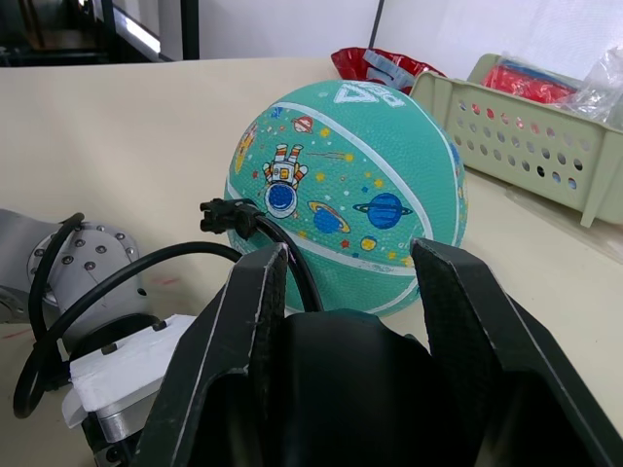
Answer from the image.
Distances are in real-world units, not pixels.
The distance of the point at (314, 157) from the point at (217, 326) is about 16 centimetres.
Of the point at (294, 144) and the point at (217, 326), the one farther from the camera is the point at (294, 144).
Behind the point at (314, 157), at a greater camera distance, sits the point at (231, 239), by 3 centimetres.
